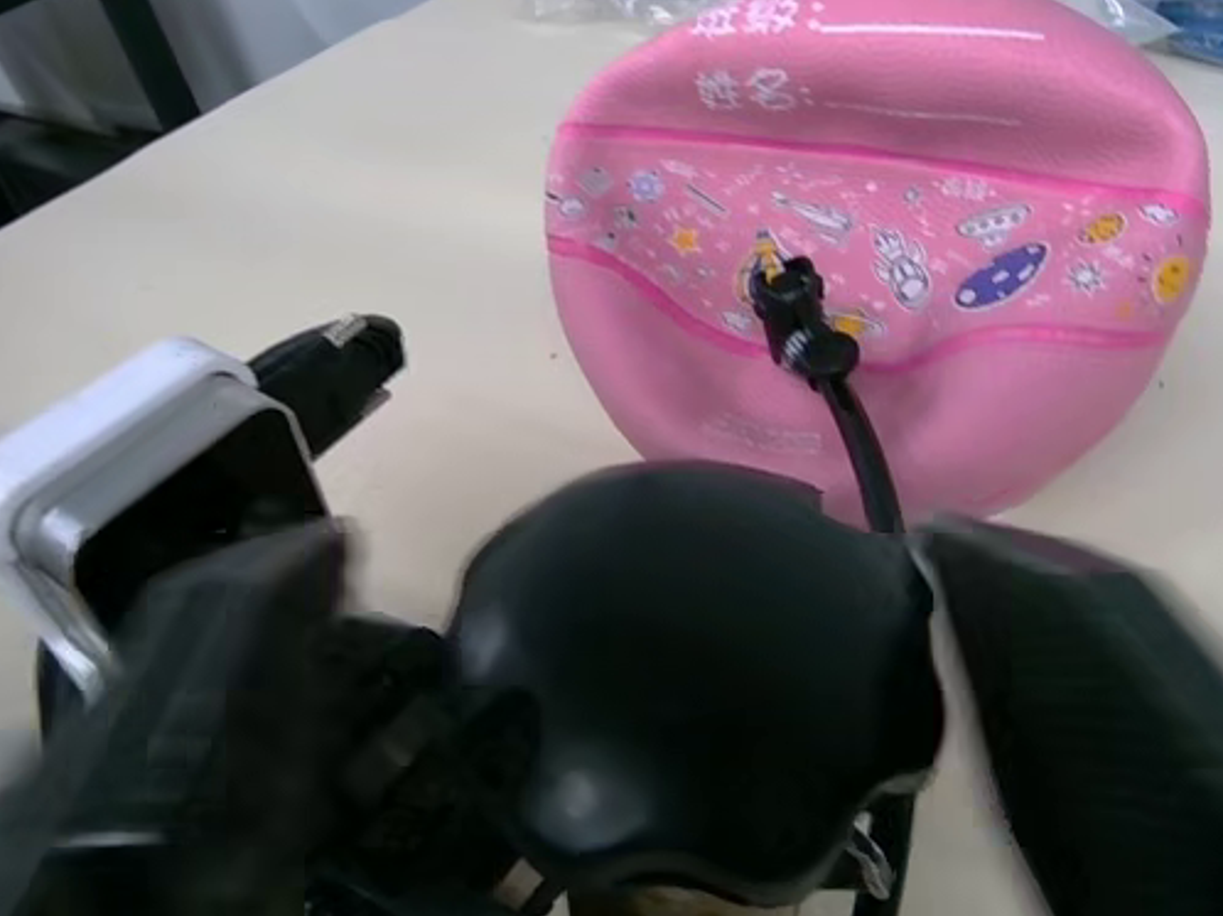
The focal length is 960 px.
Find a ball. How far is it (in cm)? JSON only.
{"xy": [909, 227], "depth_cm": 26.3}
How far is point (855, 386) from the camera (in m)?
0.263
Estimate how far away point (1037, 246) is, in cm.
23.4
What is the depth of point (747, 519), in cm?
9.2
